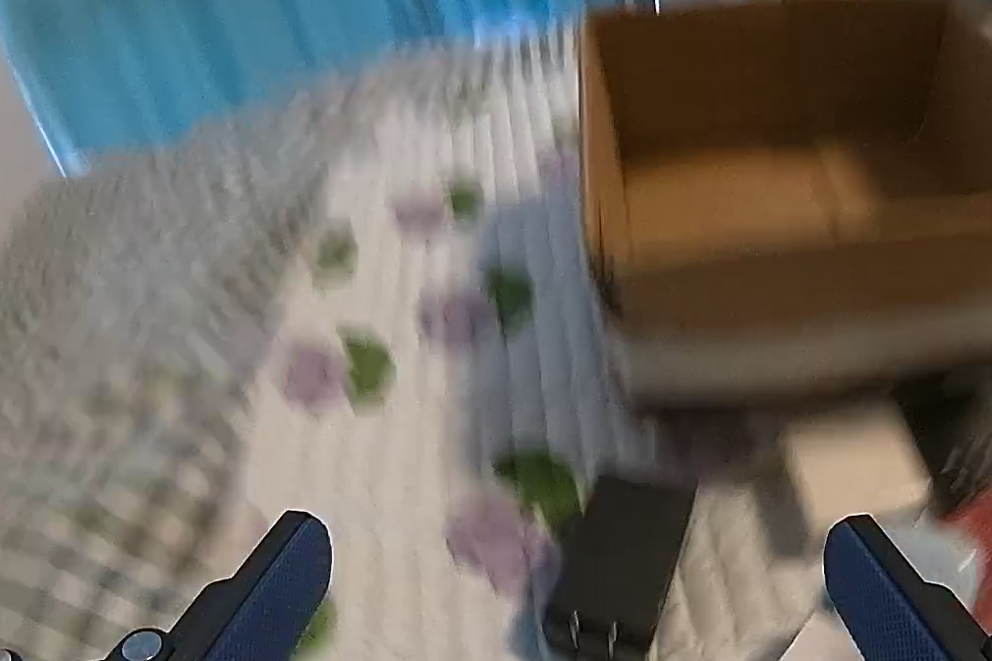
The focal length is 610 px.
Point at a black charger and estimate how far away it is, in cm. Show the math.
Location: (622, 586)
Opposite edges: (557, 559), (672, 584)
Apparent span = sqrt((672 - 557)**2 + (584 - 559)**2) = 118 px
Real span ~ 3.9 cm
Distance from the camera = focal length * real span / apparent span = 610 * 3.9 / 118 = 20.2 cm
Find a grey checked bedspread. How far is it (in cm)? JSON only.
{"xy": [56, 363], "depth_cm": 25.6}
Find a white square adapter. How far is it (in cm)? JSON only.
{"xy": [854, 472], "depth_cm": 21.2}
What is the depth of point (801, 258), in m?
0.163
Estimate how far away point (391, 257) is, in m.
0.336
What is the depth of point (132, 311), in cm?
28.0
